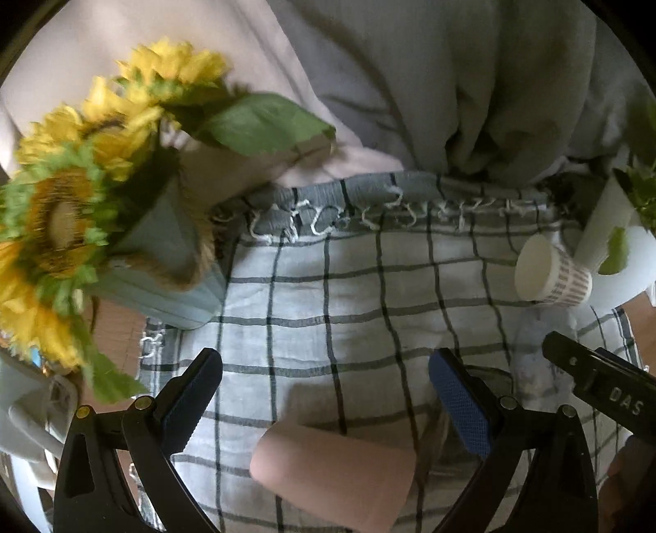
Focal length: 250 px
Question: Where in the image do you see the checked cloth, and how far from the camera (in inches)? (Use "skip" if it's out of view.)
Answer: (312,295), 10.2 inches

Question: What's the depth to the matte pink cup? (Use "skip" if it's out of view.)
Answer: 4.6 inches

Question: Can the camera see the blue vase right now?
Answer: yes

